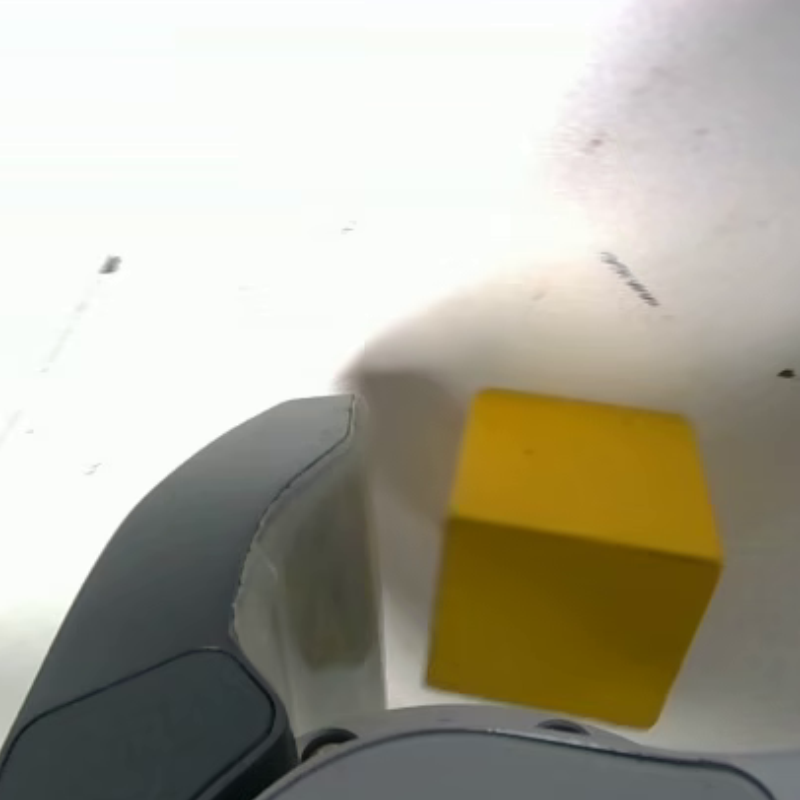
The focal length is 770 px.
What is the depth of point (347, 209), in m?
0.13
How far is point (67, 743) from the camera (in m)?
0.07
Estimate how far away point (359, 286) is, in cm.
14.0
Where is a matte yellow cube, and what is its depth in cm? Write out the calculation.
Position in the image: (582, 540)
Edges: (445, 531), (716, 583)
Size in pixels = √((716 - 445)² + (583 - 531)²) = 276 px
Physical size ≈ 4.0 cm
Depth = focal length × physical size / size in pixels = 770 × 4.0 / 276 = 11.2 cm
